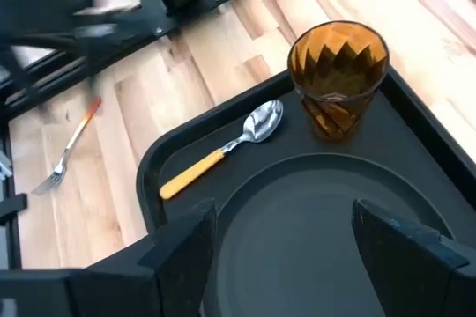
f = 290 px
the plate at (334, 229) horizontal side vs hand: Right.
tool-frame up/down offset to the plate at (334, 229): 0.12 m down.
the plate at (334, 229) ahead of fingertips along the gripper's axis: 0.17 m.
